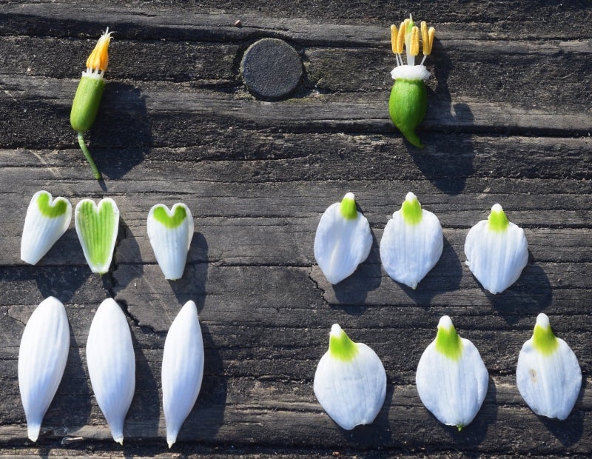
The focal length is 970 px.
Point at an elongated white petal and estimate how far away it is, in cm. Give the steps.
Pixel: (42, 360)
Edges: (30, 438), (51, 296)
Size in pixels = √((51 - 30)² + (438 - 296)²) = 144 px
True size ≈ 2.3 cm
Distance from the camera = focal length · true size / size in pixels = 970 · 2.3 / 144 = 15.5 cm
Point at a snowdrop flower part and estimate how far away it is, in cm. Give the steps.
Pixel: (90, 94)
Edges: (95, 177), (108, 27)
Size in pixels = √((108 - 95)² + (177 - 27)²) = 151 px
True size ≈ 2.4 cm
Distance from the camera = focal length · true size / size in pixels = 970 · 2.4 / 151 = 15.4 cm
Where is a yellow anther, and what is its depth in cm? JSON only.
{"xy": [100, 53], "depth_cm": 15.5}
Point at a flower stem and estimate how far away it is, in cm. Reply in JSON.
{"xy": [89, 156], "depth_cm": 15.8}
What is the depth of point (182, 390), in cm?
15.4
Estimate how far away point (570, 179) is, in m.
0.158
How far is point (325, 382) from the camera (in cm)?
15.6
